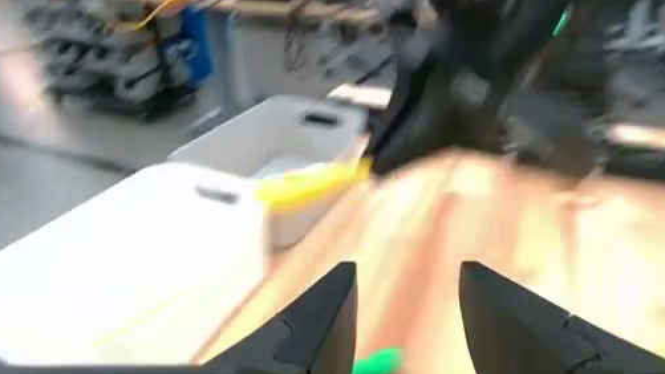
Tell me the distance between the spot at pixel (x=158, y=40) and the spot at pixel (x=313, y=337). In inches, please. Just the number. 123.3
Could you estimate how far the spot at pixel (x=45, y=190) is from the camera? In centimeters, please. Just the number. 222.8
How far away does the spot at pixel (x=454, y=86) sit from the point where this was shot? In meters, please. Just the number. 0.239
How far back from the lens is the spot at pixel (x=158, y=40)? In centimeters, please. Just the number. 285.3
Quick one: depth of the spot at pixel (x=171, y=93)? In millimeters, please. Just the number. 3039
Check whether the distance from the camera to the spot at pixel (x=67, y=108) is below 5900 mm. yes
